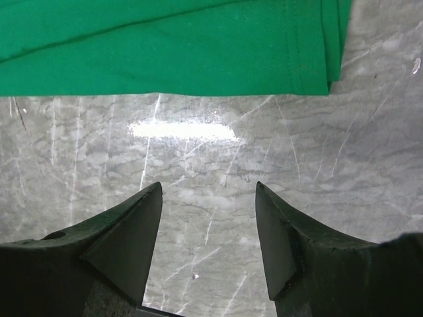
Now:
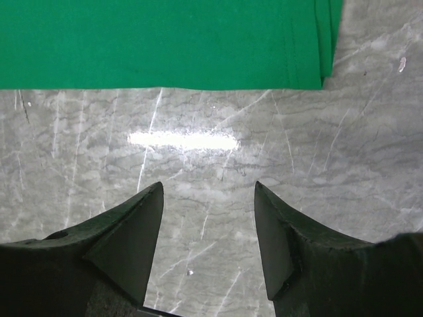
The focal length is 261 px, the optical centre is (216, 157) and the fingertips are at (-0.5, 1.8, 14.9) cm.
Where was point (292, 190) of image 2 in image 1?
[298, 196]
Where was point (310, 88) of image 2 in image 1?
[315, 93]
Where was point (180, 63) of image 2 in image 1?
[178, 68]
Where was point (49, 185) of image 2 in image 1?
[50, 192]
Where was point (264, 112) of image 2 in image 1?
[268, 117]
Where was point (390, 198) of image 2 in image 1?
[401, 204]
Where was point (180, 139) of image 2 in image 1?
[180, 145]
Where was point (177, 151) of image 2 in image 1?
[178, 157]
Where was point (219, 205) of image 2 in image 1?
[223, 211]
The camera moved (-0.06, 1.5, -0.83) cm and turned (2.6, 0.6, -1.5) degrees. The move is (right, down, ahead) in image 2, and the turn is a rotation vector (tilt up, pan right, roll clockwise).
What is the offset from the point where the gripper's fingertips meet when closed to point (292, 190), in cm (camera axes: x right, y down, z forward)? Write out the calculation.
Same point in image 1: (298, 196)
Lens distortion: small
Corrected for the turn = (298, 196) rotated by (-2.6, -0.6, 1.5) degrees = (294, 210)
Shift in y = 210 − 190 = 20 px
Pixels from centre = 210 − 157 = 53 px
Depth = (focal length × move down − pixels from centre × move ahead) ÷ shift = (261 × 1.5 − 53 × (-0.83)) ÷ 20 = (391.5 − (-43.99)) ÷ 20 = 435.49 ÷ 20 = 21.8 cm
Right of the camera = (x − centre x) × depth ÷ focal length = (292 − 216) × 21.8 ÷ 261 = 6.3 cm
Down from the camera = (y − centre y) × depth ÷ focal length = (190 − 157) × 21.8 ÷ 261 = 2.8 cm
Offset = (right, down, depth) − fingertips = (6.3, 2.8, 21.8) − (-0.5, 1.8, 14.9) = (6.8, 1.0, 6.9) cm
Between the fingers? no
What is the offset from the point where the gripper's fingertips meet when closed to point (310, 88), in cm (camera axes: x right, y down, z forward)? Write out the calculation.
Same point in image 1: (315, 93)
Lens distortion: small
Corrected for the turn = (315, 93) rotated by (-2.6, -0.6, 1.5) degrees = (312, 108)
Shift in y = 108 − 88 = 20 px
Pixels from centre = 108 − 157 = -49 px
Depth = (focal length × move down − pixels from centre × move ahead) ÷ shift = (261 × 1.5 − (-49) × (-0.83)) ÷ 20 = (391.5 − 40.67) ÷ 20 = 350.83 ÷ 20 = 17.5 cm
Right of the camera = (x − centre x) × depth ÷ focal length = (310 − 216) × 17.5 ÷ 261 = 6.3 cm
Down from the camera = (y − centre y) × depth ÷ focal length = (88 − 157) × 17.5 ÷ 261 = -4.6 cm
Offset = (right, down, depth) − fingertips = (6.3, -4.6, 17.5) − (-0.5, 1.8, 14.9) = (6.8, -6.4, 2.6) cm
Between the fingers? no
